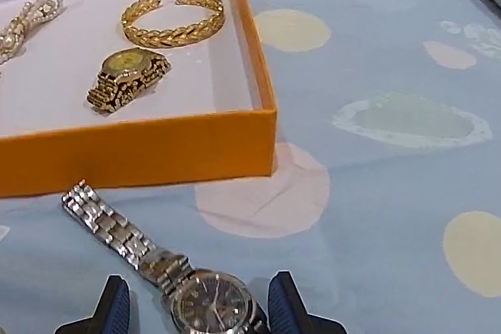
Operator: Which is farther away in this picture, the gold watch at (127,71) or the orange-rimmed white box at (207,123)?
[A] the gold watch [B] the orange-rimmed white box
Robot: A
Operator: Determine the distance from the orange-rimmed white box at (207,123) to the gold watch at (127,71).
[A] 3.1 cm [B] 6.6 cm
Robot: B
